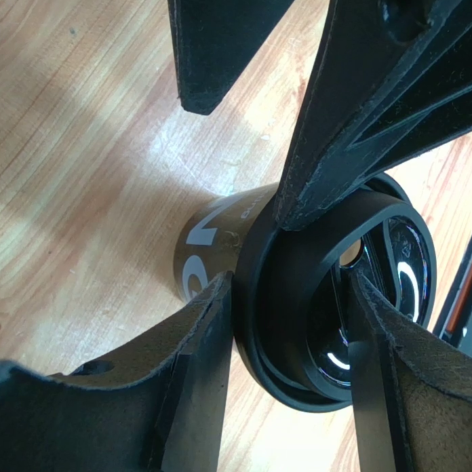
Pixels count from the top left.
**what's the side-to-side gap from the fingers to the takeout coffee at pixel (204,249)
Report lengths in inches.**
From here, 1.4 in left.

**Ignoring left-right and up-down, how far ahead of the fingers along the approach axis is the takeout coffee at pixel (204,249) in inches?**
1.0 in from the fingertips.

